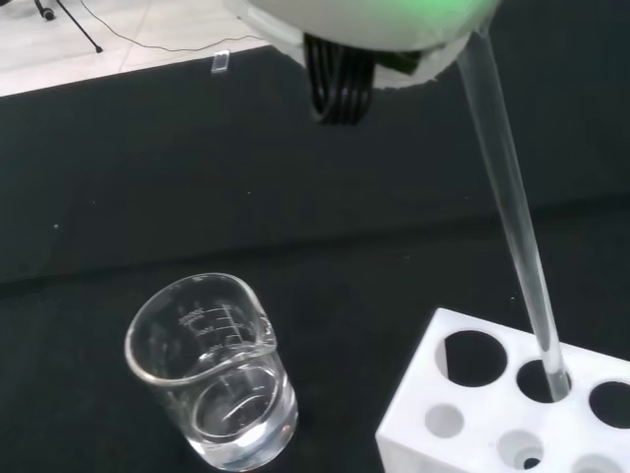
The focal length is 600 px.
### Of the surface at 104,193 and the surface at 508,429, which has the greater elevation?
surface at 508,429

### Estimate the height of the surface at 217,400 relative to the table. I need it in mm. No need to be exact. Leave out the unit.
19

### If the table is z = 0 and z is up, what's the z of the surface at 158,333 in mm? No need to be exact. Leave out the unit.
80

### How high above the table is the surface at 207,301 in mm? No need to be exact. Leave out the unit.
79

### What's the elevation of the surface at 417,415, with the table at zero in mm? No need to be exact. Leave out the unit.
87

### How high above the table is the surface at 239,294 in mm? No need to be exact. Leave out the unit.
90

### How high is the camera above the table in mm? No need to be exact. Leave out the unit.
321

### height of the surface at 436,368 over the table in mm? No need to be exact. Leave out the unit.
87

